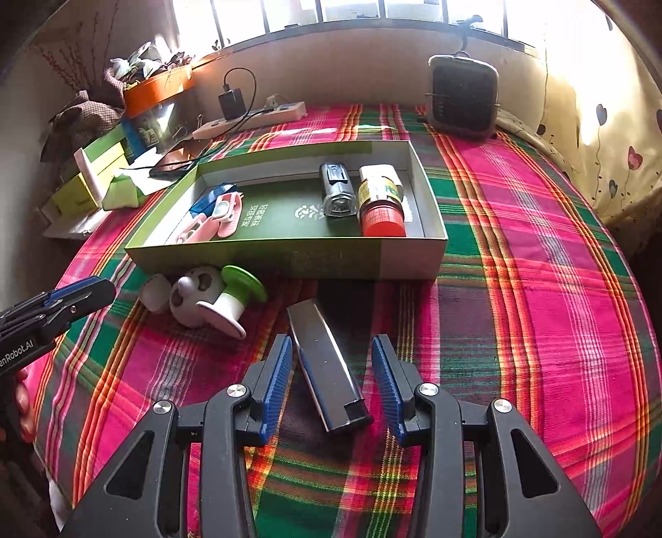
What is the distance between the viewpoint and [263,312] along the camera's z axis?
0.505 ft

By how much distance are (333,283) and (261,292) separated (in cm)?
4.6

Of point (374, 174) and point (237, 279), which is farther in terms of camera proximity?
point (374, 174)

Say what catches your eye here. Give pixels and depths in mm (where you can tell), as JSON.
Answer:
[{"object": "black flashlight", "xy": [337, 192], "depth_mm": 186}, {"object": "green-and-white spool", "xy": [237, 300], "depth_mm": 136}, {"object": "shallow green box", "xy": [231, 250], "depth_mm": 149}, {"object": "red-capped bottle", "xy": [381, 202], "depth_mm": 159}, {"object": "small heater", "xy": [464, 97], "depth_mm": 265}, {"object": "white face toy", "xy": [192, 300]}]

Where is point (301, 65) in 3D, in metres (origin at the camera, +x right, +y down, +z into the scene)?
(-0.065, -0.497, 0.440)

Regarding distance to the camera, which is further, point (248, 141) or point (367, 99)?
point (367, 99)

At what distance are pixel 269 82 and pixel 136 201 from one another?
0.443 meters

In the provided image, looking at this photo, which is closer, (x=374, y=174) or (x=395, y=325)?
(x=395, y=325)

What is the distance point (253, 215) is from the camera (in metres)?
0.218

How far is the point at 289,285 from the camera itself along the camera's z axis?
164mm

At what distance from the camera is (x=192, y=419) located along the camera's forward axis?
65 mm

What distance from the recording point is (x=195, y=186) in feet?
0.832

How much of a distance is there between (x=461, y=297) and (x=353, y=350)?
2.91 inches

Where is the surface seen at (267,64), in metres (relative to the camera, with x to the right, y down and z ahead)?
(-0.152, -0.522, 0.447)

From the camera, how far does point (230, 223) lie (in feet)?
0.672

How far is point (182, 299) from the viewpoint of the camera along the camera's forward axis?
0.480 feet

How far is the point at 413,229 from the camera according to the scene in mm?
181

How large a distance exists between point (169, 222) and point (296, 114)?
337 mm
